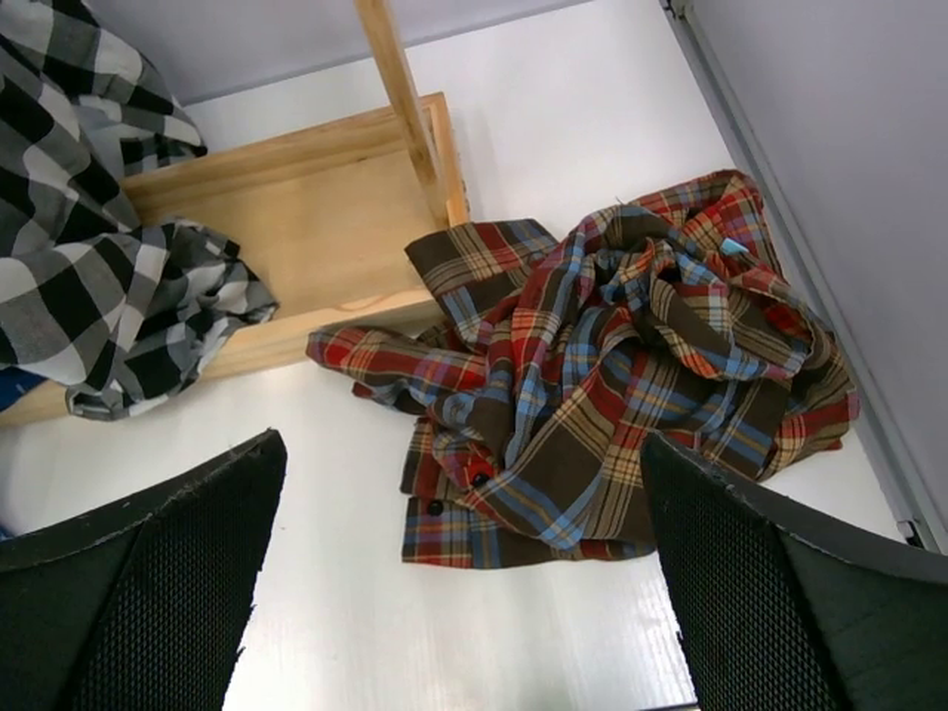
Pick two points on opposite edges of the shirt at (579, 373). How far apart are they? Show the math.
Actual span ≈ 30.3 cm
Edge pixels: (409, 453), (782, 280)
Span in the image = √((782 - 409)² + (453 - 280)²) = 411 px
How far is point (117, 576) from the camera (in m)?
0.078
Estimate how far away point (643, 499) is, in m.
0.379
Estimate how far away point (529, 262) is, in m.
0.492
